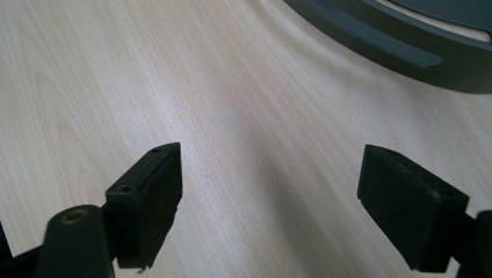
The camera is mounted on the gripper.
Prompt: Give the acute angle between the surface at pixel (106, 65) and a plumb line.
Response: about 90°

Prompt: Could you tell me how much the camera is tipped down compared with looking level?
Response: about 79°

